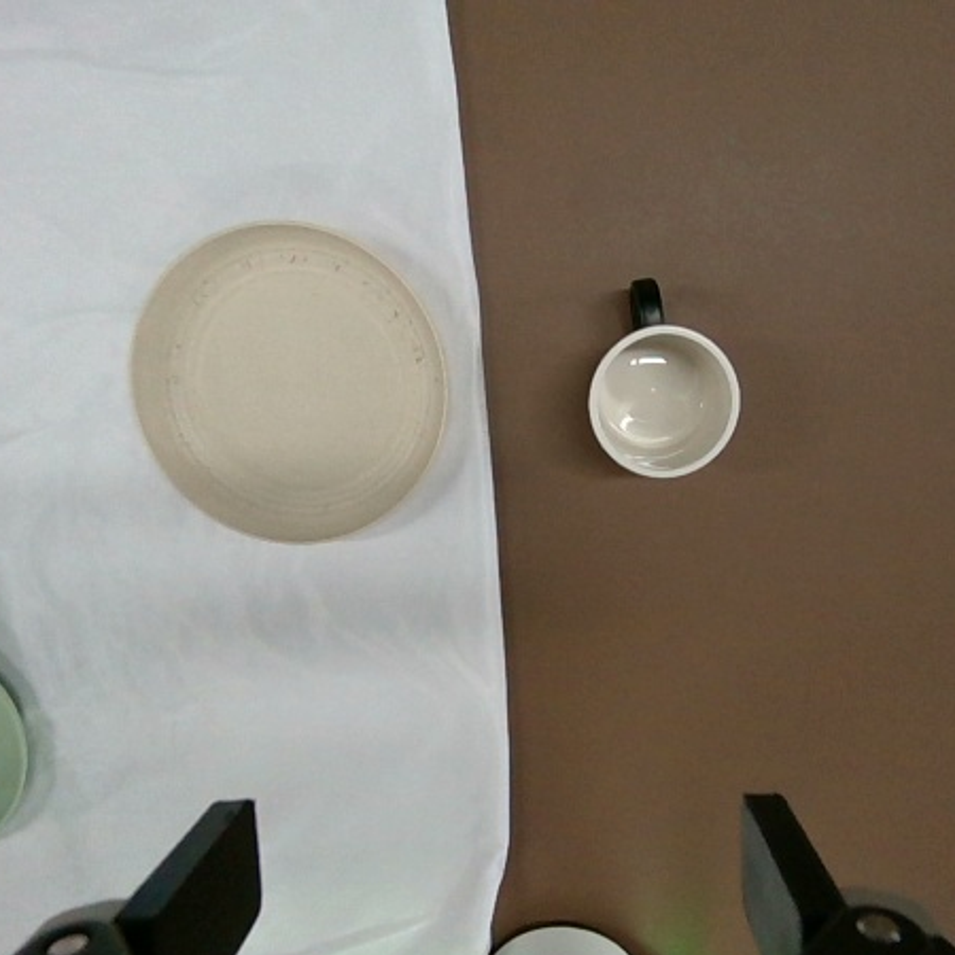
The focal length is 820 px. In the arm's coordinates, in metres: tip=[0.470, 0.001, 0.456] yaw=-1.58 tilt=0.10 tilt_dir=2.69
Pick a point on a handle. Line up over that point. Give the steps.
Handle: at (646, 298)
Where the gripper would land: (561, 462)
Offset right in the image ≈ 0.060 m
Offset up in the image ≈ 0.118 m
Image right, in the arm's axes = (cos(yaw), sin(yaw)) = (cos(-1.58), sin(-1.58)) = (-0.009, -1.000)
Image up, in the arm's axes = (-sin(yaw), cos(yaw)) = (1.000, -0.009)
Move = offset right × image right + offset up × image up = 0.060 × (-0.009, -1.000) + 0.118 × (1.000, -0.009) = (0.117, -0.061) m
Goal = tip + move = (0.470, 0.001) + (0.117, -0.061) = (0.587, -0.060) m
Distance to move = √(0.117² + (-0.061)²) = 0.132 m
Lined up to begin with (within 0.02 m)? 0.132 ≥ 0.02, so no
